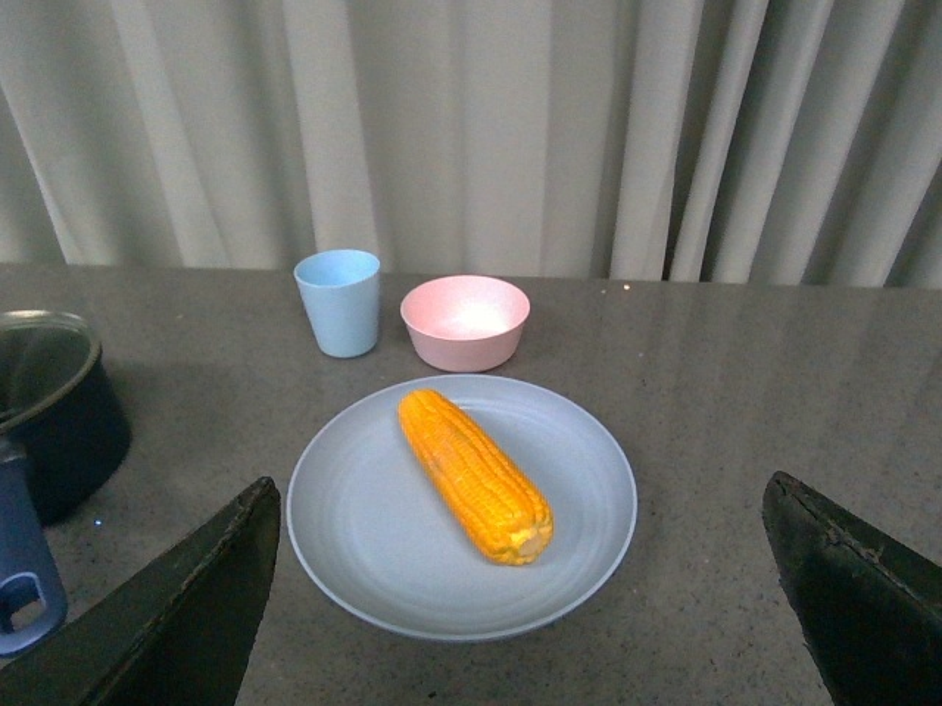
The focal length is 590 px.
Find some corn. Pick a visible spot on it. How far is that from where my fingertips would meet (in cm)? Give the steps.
Where the fingertips would meet: at (517, 491), depth ≈ 10.0 cm
Corn: at (502, 511), depth ≈ 33.8 cm
Ahead = object depth - fingertip depth = 33.8 - 10.0 = 23.8 cm
Right of the fingertips ≈ 1.0 cm
Down from the fingertips ≈ 6.5 cm
Distance = √(ahead² + right² + down²) = √(23.8² + 1.0² + 6.5²) = 24.7 cm
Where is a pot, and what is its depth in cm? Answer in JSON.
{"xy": [64, 422], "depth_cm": 38.4}
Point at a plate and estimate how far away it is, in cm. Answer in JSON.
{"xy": [377, 540], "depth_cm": 37.5}
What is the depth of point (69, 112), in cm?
65.5
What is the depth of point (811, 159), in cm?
61.4
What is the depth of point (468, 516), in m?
0.350
